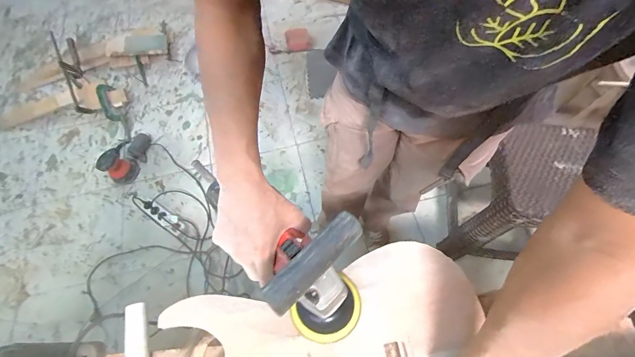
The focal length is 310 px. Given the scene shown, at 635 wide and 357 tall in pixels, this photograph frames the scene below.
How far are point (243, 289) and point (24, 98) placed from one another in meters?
1.413

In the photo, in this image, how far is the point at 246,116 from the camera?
0.372 m

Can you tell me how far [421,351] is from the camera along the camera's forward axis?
1.324 ft

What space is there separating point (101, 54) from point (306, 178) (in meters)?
1.276

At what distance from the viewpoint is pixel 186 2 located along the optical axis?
1.816 m

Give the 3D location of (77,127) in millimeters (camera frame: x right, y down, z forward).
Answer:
(-1109, -234, 1417)

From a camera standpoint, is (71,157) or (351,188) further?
(71,157)

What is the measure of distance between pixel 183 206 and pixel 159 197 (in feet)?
0.344

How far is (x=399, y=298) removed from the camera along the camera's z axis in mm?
437

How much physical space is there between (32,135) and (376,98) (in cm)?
163.4

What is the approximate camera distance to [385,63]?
1.230 feet

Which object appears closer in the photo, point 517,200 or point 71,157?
point 517,200

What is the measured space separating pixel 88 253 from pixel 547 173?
1.550 meters

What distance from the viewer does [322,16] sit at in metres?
1.675

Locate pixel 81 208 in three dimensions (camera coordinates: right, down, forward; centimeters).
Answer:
(-95.5, 12.3, 124.3)

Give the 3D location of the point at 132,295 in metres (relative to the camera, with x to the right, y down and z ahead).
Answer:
(-0.661, 0.418, 1.096)

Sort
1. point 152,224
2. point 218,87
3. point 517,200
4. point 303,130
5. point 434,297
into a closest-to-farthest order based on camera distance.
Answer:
point 218,87 → point 434,297 → point 517,200 → point 152,224 → point 303,130

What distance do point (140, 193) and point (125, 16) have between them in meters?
1.188

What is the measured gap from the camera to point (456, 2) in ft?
0.737

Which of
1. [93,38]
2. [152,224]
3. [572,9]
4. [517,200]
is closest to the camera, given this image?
[572,9]

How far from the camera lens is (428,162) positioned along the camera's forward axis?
0.595 m

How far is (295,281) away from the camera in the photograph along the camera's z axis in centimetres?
29.7

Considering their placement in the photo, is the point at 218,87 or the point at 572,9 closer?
the point at 572,9
